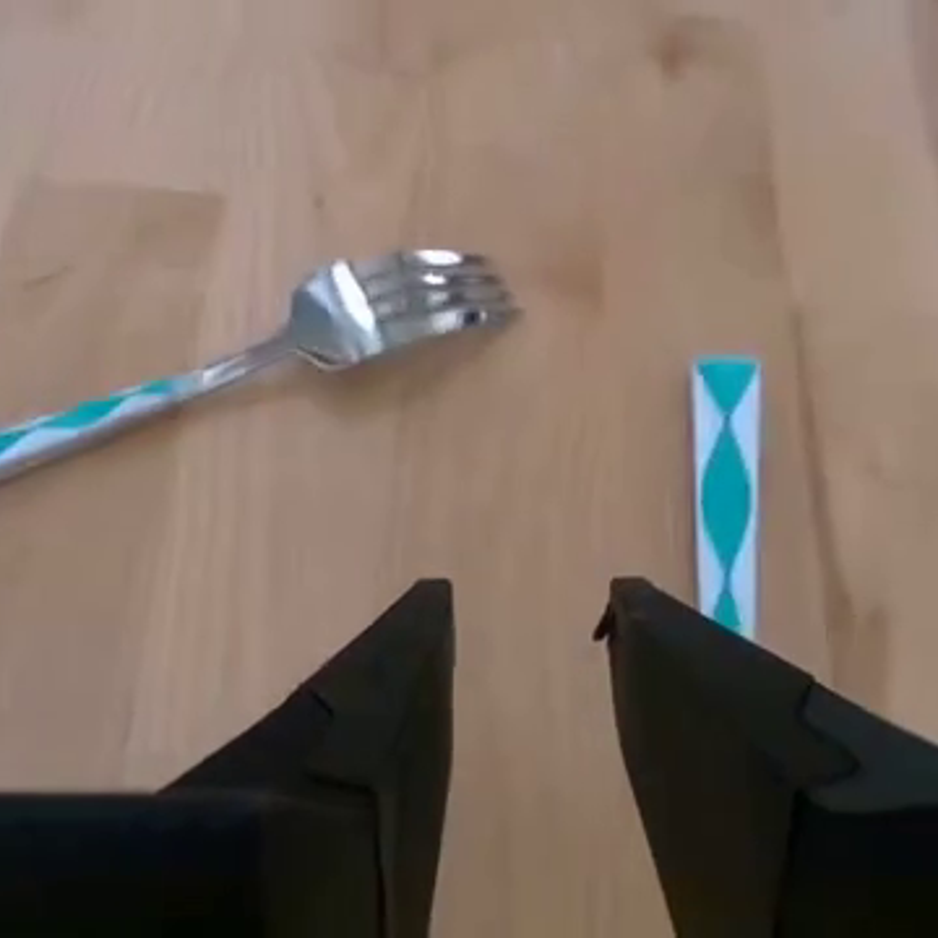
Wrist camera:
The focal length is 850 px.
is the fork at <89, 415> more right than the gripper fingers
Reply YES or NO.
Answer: NO
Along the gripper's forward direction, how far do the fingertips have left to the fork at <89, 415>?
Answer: 7.2 centimeters in the pointing direction.
